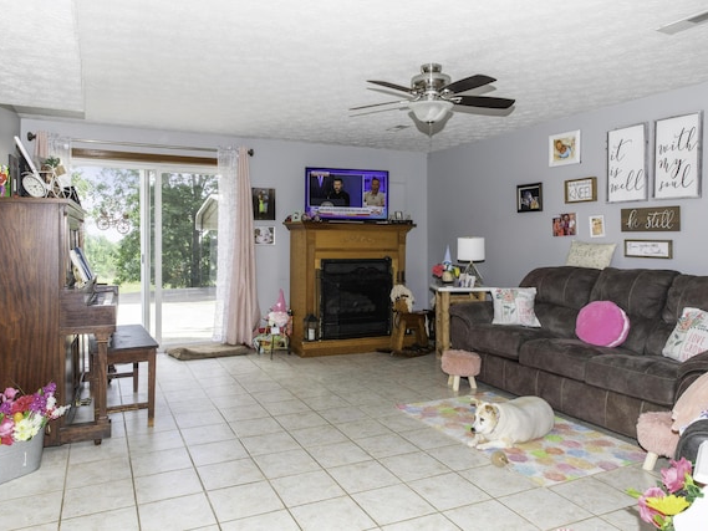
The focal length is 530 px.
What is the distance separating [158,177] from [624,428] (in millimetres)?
4983

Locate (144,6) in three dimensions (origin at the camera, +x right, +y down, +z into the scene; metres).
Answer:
(-1.06, -1.31, 2.68)

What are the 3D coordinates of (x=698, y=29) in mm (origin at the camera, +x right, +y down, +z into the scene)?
(1915, -1315, 3026)

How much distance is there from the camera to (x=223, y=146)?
235 inches

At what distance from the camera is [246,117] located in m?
5.09

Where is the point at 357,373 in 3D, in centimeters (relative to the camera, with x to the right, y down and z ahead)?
(3, 103, 508)

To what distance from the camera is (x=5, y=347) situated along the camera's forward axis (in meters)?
2.96

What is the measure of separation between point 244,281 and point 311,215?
42.5 inches

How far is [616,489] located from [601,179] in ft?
9.64

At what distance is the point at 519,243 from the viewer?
225 inches

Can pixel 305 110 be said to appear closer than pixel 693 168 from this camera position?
No

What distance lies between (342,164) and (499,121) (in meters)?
2.13

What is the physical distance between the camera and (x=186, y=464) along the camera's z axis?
2962 mm

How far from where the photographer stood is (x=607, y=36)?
3129 mm

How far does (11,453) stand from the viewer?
2.70 m

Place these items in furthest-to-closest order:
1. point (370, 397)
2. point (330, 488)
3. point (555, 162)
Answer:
point (555, 162), point (370, 397), point (330, 488)

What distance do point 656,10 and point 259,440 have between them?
129 inches

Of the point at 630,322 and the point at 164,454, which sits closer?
the point at 164,454

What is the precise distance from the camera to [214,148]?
5.96 metres

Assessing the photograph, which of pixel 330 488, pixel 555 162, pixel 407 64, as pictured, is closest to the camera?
pixel 330 488

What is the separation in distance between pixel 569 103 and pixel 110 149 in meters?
4.49

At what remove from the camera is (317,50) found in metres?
3.32

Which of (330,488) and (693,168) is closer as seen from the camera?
(330,488)
